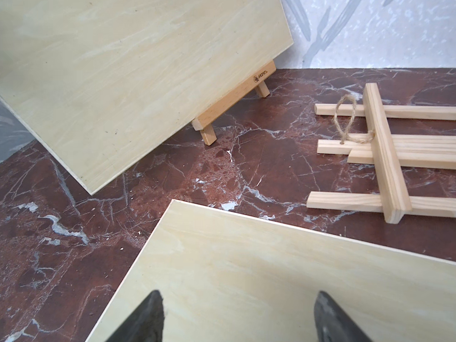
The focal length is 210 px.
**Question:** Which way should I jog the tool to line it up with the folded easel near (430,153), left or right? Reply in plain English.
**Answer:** Should be right.

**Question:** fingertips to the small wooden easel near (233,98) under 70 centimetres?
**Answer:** Yes

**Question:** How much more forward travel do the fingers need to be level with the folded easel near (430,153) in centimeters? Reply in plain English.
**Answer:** 17.4 centimetres in the pointing direction.

